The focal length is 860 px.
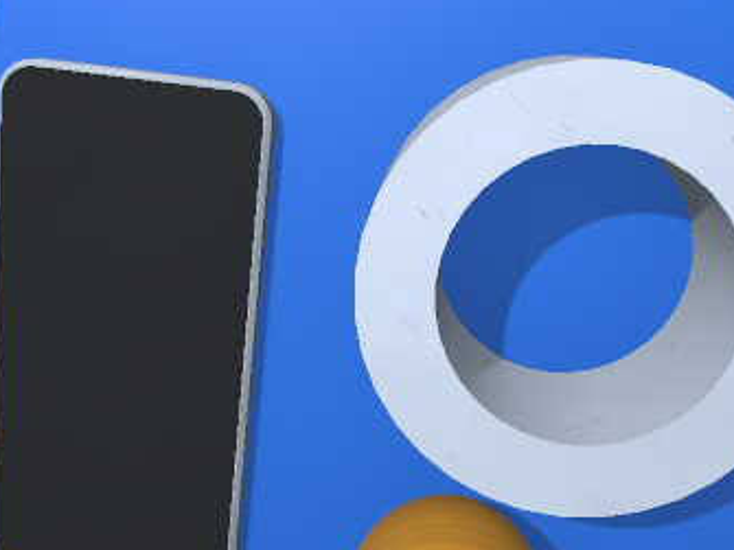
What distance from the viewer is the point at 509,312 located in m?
0.257

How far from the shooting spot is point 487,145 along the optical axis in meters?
0.197

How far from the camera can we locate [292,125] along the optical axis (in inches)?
9.78

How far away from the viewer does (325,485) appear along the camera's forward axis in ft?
0.913

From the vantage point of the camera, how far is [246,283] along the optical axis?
254mm

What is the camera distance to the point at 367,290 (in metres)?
0.209

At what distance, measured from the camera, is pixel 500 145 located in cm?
19.7

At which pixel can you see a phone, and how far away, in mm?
(123, 321), 260 mm

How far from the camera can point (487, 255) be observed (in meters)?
0.253
